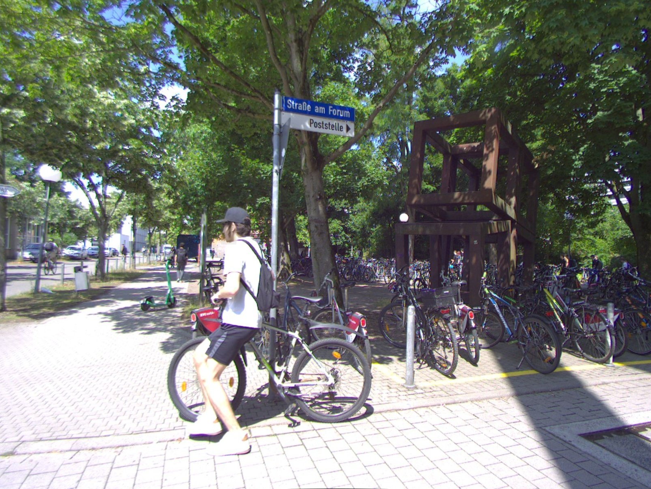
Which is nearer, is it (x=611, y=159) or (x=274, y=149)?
(x=274, y=149)

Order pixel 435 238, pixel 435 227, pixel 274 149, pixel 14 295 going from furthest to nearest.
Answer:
pixel 14 295 → pixel 435 238 → pixel 435 227 → pixel 274 149

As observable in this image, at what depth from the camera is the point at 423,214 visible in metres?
11.3

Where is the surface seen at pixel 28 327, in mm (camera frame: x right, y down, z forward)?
(-5633, 1504, 7819)

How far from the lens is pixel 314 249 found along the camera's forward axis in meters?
7.81

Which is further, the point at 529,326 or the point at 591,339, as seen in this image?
the point at 591,339

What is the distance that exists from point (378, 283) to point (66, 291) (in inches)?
489

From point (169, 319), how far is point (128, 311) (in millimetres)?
1758

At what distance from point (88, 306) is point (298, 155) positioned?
7160 mm

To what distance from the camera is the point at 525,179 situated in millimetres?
12736

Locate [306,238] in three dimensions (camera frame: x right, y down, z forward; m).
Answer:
(-0.35, -0.10, 7.80)

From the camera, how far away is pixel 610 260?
1187 inches

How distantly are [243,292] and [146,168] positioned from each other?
15.6 meters

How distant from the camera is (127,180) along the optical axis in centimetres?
1736

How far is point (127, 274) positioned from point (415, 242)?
2538 cm

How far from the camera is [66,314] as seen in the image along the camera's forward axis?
365 inches

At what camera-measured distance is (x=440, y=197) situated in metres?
9.81

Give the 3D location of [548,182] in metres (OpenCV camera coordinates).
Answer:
(8.22, -2.21, 14.48)

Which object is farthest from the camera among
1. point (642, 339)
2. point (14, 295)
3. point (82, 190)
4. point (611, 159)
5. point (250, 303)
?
point (82, 190)

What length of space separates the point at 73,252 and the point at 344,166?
38809mm

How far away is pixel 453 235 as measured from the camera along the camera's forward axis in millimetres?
9061

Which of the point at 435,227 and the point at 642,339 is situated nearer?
the point at 642,339

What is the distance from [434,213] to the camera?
37.4 feet
